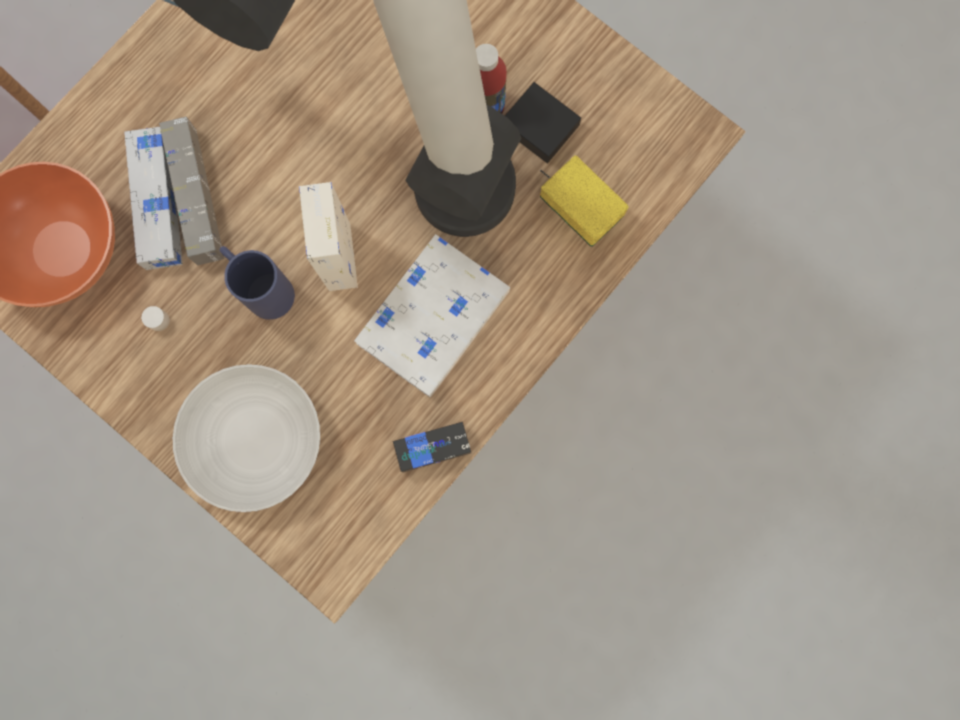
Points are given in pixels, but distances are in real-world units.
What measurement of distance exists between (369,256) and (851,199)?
127.9cm

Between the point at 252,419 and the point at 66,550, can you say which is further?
the point at 66,550

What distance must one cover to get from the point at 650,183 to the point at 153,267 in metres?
0.685

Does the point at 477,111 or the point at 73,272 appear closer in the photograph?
the point at 477,111

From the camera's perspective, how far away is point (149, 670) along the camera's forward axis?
194.5 cm

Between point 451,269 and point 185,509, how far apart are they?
1.027 meters

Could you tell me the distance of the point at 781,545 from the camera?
1.983 meters

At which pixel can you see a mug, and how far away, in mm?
(256, 281), 1284 mm

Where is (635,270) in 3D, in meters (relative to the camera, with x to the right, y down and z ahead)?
(0.339, -0.195, 2.076)

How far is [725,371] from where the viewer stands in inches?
80.34

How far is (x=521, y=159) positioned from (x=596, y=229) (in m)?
0.153

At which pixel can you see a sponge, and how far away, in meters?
(583, 200), 1.265 meters

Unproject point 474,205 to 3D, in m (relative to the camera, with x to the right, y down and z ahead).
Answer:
(-0.007, -0.188, 1.159)

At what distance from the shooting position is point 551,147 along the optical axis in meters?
1.288

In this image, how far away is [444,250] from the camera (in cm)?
127.0

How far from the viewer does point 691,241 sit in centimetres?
208.6

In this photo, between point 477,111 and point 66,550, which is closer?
point 477,111

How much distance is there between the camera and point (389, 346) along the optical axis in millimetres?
1250

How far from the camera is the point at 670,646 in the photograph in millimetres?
1952
